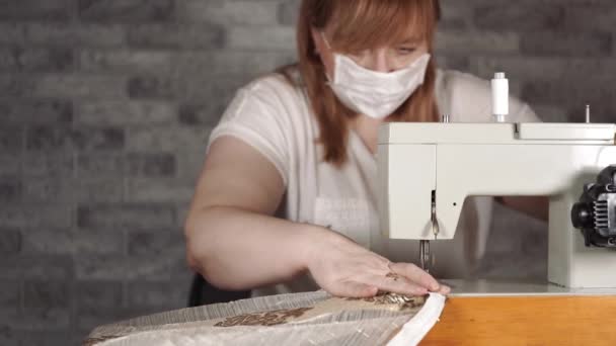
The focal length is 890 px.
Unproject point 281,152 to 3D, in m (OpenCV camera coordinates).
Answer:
(-0.06, -0.05, 2.09)

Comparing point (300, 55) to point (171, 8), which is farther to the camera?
point (171, 8)

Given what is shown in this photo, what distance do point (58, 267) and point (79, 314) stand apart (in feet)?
0.68

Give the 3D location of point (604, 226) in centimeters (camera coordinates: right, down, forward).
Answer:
(46, 8, 139)

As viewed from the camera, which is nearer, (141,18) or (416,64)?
(416,64)

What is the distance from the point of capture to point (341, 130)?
2.19 m

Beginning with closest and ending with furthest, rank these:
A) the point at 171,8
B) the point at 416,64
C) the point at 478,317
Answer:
the point at 478,317
the point at 416,64
the point at 171,8

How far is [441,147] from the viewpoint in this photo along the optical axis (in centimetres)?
145

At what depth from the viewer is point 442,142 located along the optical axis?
1.45 metres

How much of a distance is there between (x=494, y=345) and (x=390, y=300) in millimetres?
161

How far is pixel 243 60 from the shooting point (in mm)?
3584

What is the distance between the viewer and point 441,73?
2293 mm

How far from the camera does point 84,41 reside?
3.57 meters

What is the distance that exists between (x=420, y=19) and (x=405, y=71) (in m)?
0.12

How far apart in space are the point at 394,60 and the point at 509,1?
186cm

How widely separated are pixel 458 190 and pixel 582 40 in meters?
2.50

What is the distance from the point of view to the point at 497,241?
3.70m

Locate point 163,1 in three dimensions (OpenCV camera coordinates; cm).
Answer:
(-57, -68, 356)

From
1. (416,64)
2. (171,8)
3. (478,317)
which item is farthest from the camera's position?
(171,8)

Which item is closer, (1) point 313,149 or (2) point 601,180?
(2) point 601,180

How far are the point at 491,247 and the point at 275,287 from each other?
172cm

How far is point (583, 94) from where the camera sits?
12.3 feet

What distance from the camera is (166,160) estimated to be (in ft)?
11.8
